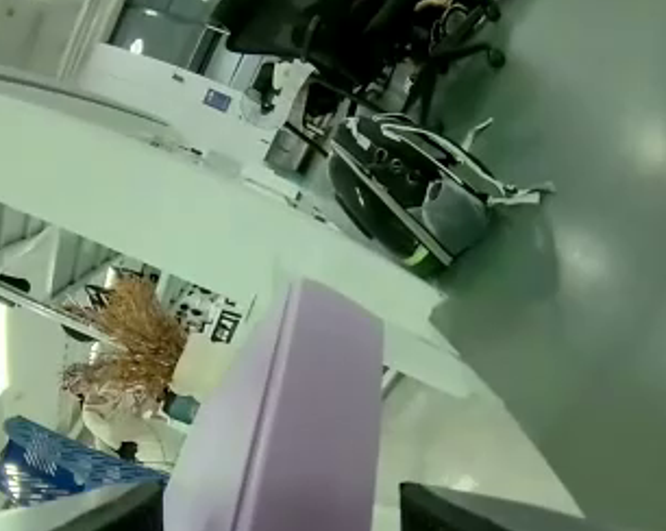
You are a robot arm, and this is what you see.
Operator: What depth would a depth sensor at the camera report for the point at (116, 146)?
Robot: 0.636 m.
Operator: What margin of depth does the point at (436, 290) have over the point at (558, 434)?
Robot: 0.453 m.
Operator: Please report the distance between the lens and the point at (196, 101).
Robot: 5.163 m.
Operator: camera to the point at (127, 162) distance pls
Robot: 0.650 m.
Operator: Is the camera closer to the point at (471, 210) than to the point at (216, 72)? (Y/N)
Robot: Y.
